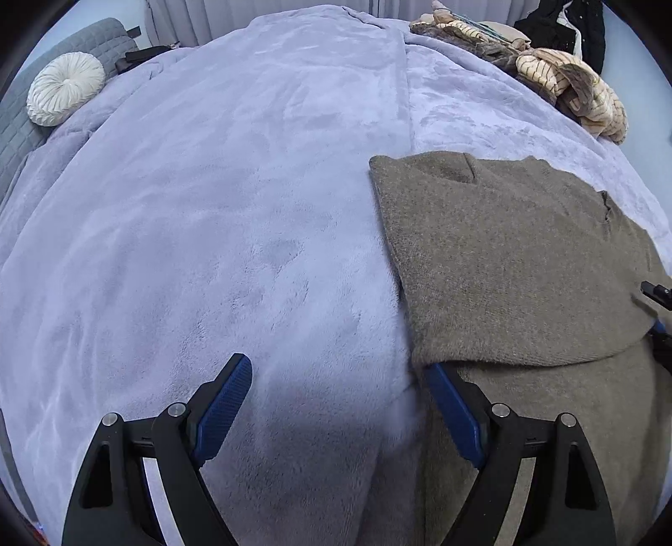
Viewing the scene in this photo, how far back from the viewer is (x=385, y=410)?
0.371 feet

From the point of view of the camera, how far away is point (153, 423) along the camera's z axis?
0.200ft

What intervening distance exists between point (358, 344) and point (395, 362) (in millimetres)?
21

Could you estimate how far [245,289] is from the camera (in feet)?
0.492

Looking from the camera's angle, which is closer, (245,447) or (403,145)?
(245,447)

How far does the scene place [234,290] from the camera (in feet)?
0.488

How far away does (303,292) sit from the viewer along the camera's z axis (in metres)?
0.151

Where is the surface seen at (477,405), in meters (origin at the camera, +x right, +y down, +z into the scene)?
(0.050, 0.043, 0.076)

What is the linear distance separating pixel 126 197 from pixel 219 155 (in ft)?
0.316

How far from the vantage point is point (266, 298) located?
0.149m

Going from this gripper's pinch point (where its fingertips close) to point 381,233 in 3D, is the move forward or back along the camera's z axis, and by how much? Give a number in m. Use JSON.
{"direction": "forward", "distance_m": 0.038}

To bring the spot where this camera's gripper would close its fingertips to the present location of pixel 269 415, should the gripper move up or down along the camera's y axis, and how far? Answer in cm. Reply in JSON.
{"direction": "down", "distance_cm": 3.0}

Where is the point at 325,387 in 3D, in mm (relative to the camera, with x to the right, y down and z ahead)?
(-6, 50, 118)

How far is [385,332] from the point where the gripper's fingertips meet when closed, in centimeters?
2.7

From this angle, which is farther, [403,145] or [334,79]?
[334,79]

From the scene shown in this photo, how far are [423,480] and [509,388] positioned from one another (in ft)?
0.225

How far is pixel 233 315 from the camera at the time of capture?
0.468 feet

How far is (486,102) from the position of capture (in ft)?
0.888

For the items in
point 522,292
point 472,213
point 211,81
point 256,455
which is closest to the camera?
point 256,455

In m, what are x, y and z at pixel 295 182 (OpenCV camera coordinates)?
(-0.033, -0.077, 0.185)

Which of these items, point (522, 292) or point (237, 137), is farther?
point (237, 137)

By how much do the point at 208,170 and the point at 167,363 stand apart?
0.153m

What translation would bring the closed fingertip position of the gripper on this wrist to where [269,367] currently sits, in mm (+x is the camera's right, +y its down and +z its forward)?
(-36, 9, -2)

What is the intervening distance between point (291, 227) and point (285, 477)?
15.1 cm

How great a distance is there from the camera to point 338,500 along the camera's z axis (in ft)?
0.313

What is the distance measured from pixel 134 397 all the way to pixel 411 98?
404mm

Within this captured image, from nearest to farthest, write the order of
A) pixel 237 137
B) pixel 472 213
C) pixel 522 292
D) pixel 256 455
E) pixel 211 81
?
pixel 256 455, pixel 522 292, pixel 472 213, pixel 237 137, pixel 211 81
